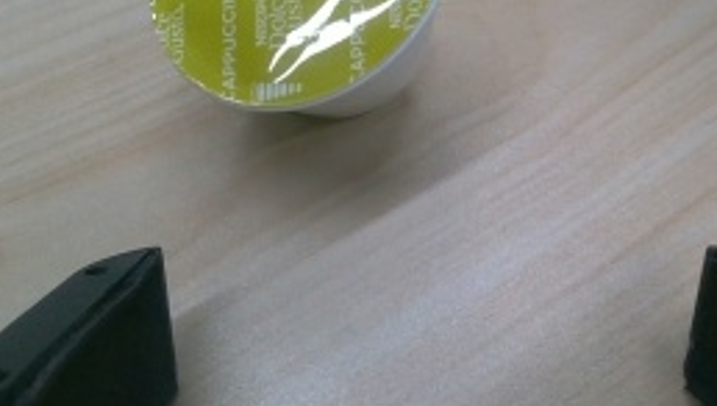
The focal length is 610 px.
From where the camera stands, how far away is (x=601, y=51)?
141 mm

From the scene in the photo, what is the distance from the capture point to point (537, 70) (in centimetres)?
13.8

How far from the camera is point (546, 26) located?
0.145m

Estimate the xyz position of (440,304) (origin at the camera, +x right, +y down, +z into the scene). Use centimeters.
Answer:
(1.5, 1.9, 11.0)

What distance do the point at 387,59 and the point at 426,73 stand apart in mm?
44

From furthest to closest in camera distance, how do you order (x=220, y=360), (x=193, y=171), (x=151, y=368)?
(x=193, y=171) → (x=220, y=360) → (x=151, y=368)

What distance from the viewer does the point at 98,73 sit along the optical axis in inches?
5.51

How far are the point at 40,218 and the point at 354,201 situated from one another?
0.063 meters

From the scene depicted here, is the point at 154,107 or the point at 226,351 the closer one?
the point at 226,351

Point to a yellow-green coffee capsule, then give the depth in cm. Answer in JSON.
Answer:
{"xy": [301, 1], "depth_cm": 10.2}

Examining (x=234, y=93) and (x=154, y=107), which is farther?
(x=154, y=107)

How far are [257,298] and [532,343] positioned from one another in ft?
0.167

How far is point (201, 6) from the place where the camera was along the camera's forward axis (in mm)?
105

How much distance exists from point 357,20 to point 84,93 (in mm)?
72

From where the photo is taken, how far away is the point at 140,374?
0.263ft

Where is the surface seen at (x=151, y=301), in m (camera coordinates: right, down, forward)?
(-0.029, 0.014, 0.083)

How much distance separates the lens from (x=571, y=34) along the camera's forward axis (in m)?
0.144

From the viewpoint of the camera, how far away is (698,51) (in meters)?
0.141
